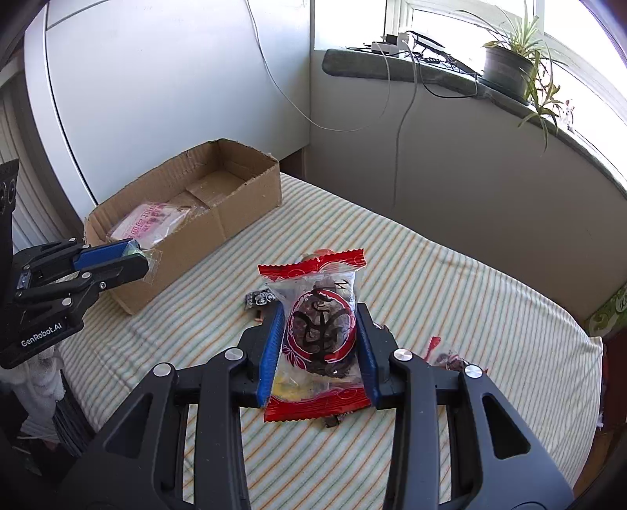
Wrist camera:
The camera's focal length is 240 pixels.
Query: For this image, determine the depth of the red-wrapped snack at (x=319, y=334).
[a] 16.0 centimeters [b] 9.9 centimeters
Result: [b]
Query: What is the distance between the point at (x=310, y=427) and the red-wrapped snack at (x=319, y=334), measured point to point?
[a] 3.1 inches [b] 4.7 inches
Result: [b]
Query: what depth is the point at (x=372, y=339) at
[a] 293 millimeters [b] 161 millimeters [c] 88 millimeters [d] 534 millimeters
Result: [c]
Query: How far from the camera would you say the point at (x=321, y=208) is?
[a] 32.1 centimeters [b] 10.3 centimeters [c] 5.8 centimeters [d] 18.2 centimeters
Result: [a]
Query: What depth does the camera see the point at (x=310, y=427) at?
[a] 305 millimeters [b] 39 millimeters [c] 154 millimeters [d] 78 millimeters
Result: [c]
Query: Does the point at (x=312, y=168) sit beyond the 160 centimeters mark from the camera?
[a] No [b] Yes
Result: [a]
